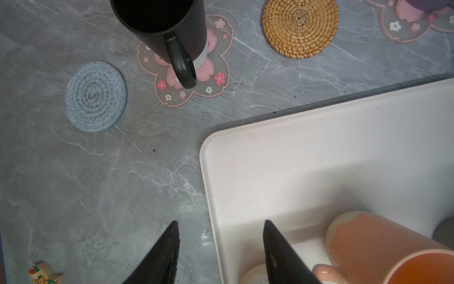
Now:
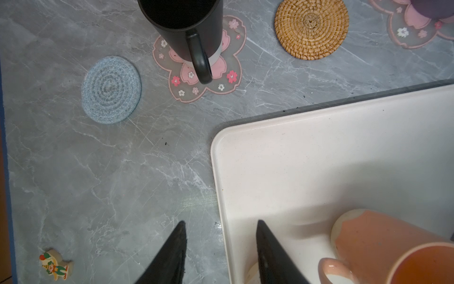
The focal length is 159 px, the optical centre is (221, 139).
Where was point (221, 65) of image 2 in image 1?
[209, 67]
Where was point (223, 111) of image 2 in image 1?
[212, 114]
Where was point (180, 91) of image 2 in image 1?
[167, 96]
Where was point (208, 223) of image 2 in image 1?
[200, 230]
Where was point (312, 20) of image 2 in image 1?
[301, 17]
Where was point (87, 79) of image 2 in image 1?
[70, 86]
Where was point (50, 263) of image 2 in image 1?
[39, 276]
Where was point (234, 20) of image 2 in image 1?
[220, 19]
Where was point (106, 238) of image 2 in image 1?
[97, 249]
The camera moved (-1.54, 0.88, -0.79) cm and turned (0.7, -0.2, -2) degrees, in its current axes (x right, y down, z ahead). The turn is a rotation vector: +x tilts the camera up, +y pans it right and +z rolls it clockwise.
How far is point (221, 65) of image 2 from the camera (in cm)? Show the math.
In image 1: (209, 67)
Lens distortion: small, but non-square pixels can throw off triangulation
Depth ≈ 25.3 cm
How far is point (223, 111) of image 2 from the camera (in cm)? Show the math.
In image 1: (212, 114)
Lens distortion: small
Corrected for the turn = (212, 114) rotated by (-0.7, 0.2, 2) degrees = (213, 116)
Disparity in x = 213 - 223 = -10 px
Pixels from centre = 213 - 221 = -8 px
Depth = (focal length · move right - pixels from centre · move ahead) / disparity = (159 · (-1.54) - (-8) · (-0.79)) / (-10) = (-244.86 - 6.32) / (-10) = -251.18 / (-10) = 25.1 cm
